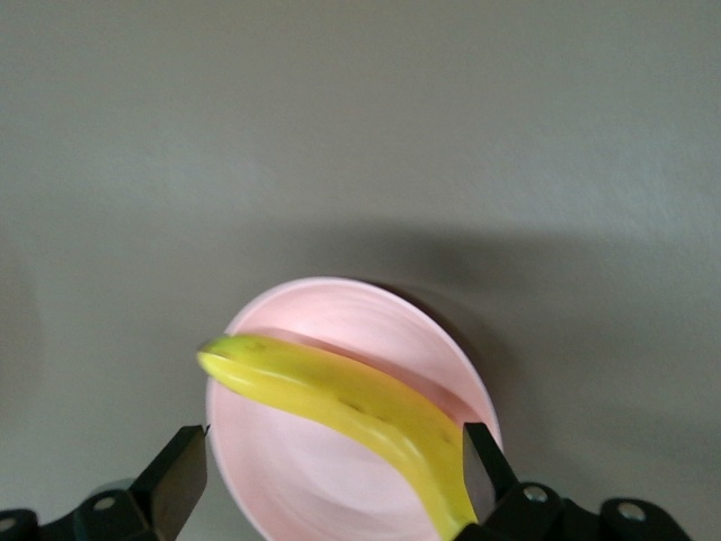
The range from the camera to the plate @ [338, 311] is 10.9 inches.
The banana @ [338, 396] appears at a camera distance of 10.1 inches.
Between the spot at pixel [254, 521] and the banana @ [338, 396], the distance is 4.9 inches.
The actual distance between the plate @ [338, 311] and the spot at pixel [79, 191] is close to 10.6 inches.
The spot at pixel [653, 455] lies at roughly 8.9 inches from the camera.
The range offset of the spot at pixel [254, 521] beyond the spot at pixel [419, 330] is 1.8 inches.
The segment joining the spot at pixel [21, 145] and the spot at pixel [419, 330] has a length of 16.0 inches.
